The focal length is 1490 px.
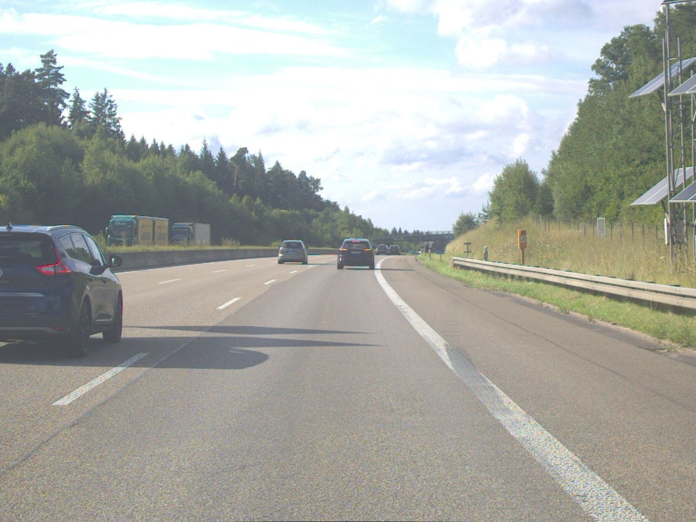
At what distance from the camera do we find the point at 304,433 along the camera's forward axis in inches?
462

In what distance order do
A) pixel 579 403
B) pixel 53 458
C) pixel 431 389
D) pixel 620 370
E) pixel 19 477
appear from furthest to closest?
pixel 620 370
pixel 431 389
pixel 579 403
pixel 53 458
pixel 19 477

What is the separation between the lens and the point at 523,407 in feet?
44.7

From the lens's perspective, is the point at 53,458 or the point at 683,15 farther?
the point at 683,15

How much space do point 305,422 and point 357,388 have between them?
2805 millimetres

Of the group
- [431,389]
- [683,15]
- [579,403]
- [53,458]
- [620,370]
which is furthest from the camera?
[683,15]

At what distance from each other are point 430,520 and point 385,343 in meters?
13.6

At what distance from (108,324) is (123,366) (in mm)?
1562

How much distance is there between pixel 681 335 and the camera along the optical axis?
72.5ft

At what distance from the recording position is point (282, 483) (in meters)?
9.28

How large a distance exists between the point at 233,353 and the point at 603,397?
632 centimetres

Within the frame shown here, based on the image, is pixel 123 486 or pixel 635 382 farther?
pixel 635 382

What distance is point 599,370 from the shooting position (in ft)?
57.7

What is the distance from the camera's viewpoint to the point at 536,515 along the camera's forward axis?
834cm

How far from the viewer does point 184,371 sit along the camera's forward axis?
16926mm

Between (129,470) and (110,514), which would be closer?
(110,514)

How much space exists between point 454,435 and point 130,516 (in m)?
4.14

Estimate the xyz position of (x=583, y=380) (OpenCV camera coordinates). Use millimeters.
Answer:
(2579, 1302, 16344)

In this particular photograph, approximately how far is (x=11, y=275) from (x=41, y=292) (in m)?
0.38

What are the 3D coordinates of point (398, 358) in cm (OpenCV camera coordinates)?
(65, 124, 1902)

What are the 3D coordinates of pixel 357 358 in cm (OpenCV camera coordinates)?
(12, 123, 1889)

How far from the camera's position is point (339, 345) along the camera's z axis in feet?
69.7

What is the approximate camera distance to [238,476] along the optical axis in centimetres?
941
